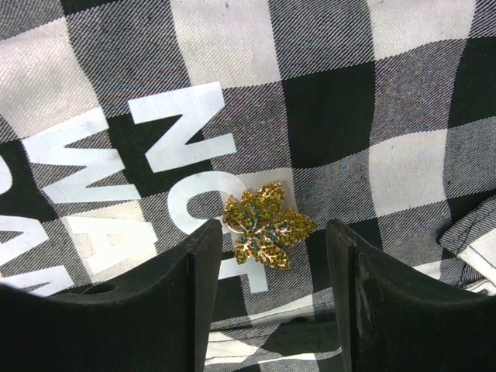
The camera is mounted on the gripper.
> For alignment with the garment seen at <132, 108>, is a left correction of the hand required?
Yes
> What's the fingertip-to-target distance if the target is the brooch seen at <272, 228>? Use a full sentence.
Distance from the claw tips to the brooch seen at <272, 228> is estimated at 2 millimetres.
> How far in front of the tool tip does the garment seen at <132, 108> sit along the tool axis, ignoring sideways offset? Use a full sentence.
Along the gripper's pointing direction, the garment seen at <132, 108> lies ahead of the fingertips by 26 millimetres.
